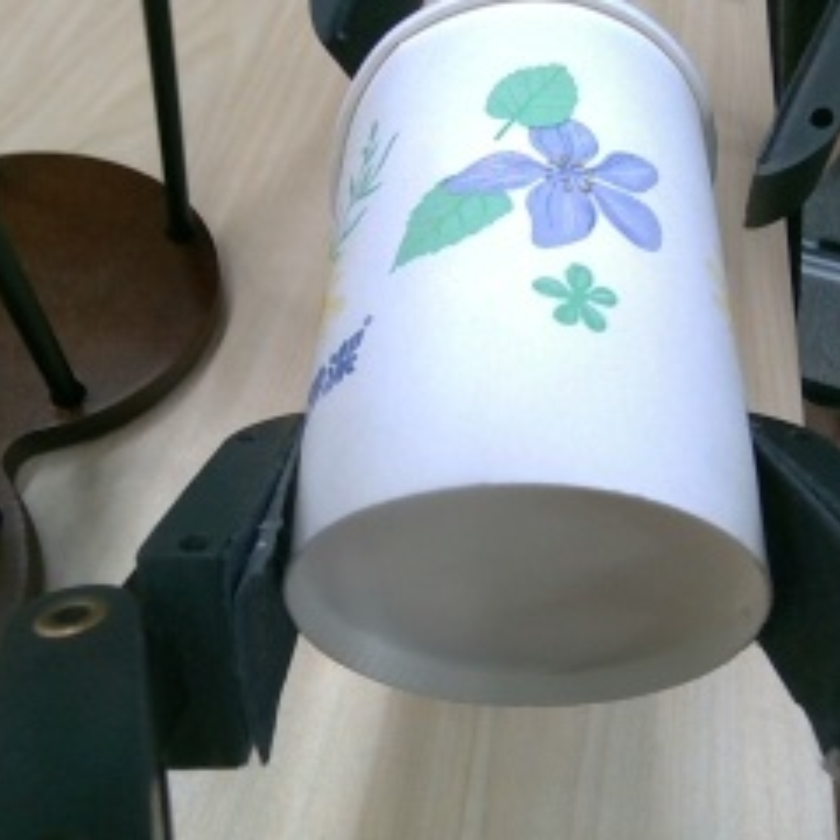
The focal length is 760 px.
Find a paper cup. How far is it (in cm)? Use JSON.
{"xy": [530, 568], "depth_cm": 7.0}
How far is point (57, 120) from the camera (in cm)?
26.7
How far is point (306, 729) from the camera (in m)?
0.168
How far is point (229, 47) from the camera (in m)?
0.307
